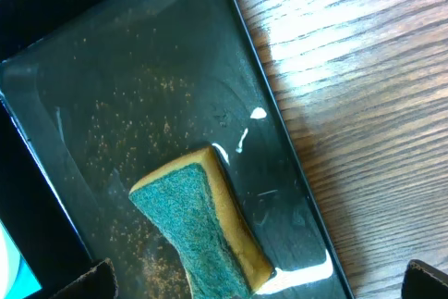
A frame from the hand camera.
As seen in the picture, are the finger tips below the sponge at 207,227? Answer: yes
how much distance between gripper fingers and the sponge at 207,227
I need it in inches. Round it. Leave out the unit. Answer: 3
